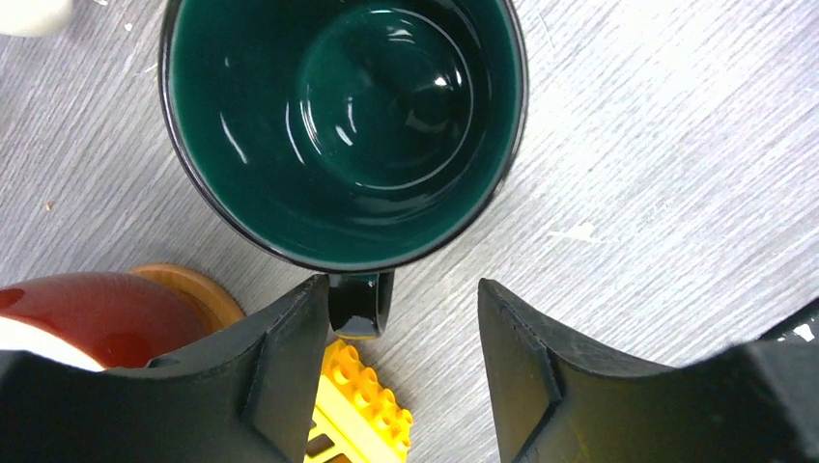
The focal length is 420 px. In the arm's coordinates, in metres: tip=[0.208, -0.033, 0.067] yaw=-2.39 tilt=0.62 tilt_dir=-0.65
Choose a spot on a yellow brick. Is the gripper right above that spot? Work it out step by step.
Yellow brick: at (363, 409)
Spot straight below the gripper: (418, 240)
Error right in the picture ≈ -0.024 m
Error up in the picture ≈ -0.080 m
Picture right, in the arm's axes = (cos(yaw), sin(yaw)) = (cos(-2.39), sin(-2.39)) = (-0.731, -0.683)
Picture up, in the arm's axes = (-sin(yaw), cos(yaw)) = (0.683, -0.731)
Move = error right · picture right + error up · picture up = -0.024 · (-0.731, -0.683) + (-0.080) · (0.683, -0.731) = (-0.037, 0.075) m
New position = tip + move = (0.208, -0.033) + (-0.037, 0.075) = (0.171, 0.042) m
Length of the move = √((-0.037)² + 0.075²) = 0.084 m
Lined up (within 0.02 m)? 0.084 ≥ 0.02, so no
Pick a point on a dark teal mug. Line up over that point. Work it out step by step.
Dark teal mug: at (347, 125)
Spot straight below the gripper: (418, 240)
Error right in the picture ≈ -0.027 m
Error up in the picture ≈ 0.054 m
Picture right, in the arm's axes = (cos(yaw), sin(yaw)) = (cos(-2.39), sin(-2.39)) = (-0.731, -0.683)
Picture up, in the arm's axes = (-sin(yaw), cos(yaw)) = (0.683, -0.731)
Move = error right · picture right + error up · picture up = -0.027 · (-0.731, -0.683) + 0.054 · (0.683, -0.731) = (0.057, -0.021) m
New position = tip + move = (0.208, -0.033) + (0.057, -0.021) = (0.265, -0.054) m
Length of the move = √(0.057² + (-0.021)²) = 0.061 m
Already lined up (within 0.02 m)? 0.061 ≥ 0.02, so no
